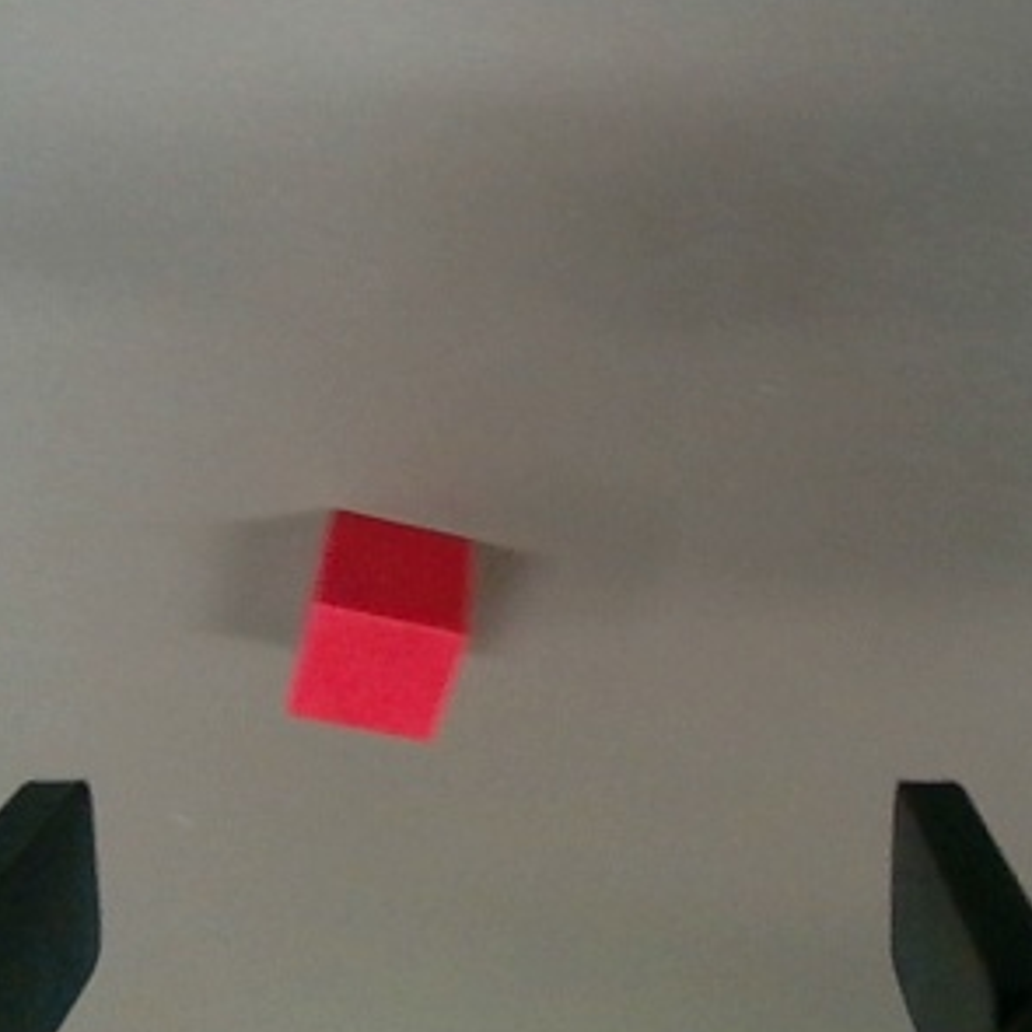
Jaw opening for the red cube? Answer in millimeters.
34
